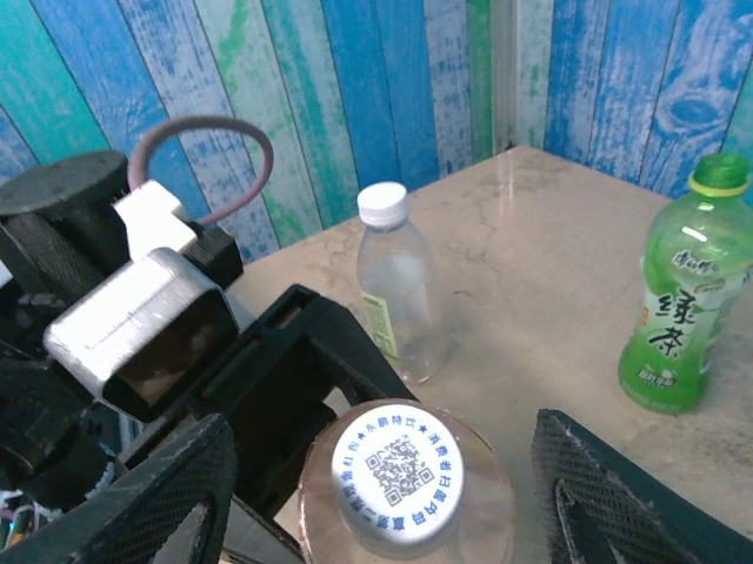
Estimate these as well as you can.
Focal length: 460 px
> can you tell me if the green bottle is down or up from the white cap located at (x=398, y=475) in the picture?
up
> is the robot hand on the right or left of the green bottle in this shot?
left
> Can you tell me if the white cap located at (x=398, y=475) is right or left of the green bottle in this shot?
left
